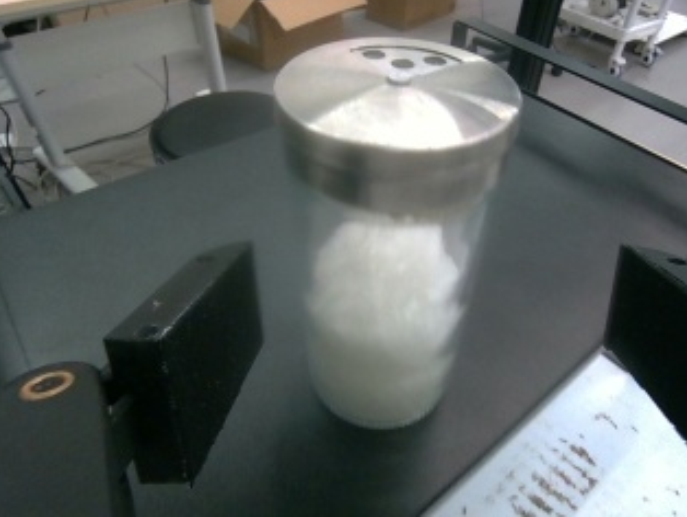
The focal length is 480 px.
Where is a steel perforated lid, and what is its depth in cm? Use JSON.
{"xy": [399, 106], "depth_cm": 8.6}
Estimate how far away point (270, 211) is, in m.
0.215
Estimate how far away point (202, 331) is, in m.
0.075
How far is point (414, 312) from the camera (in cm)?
10.9
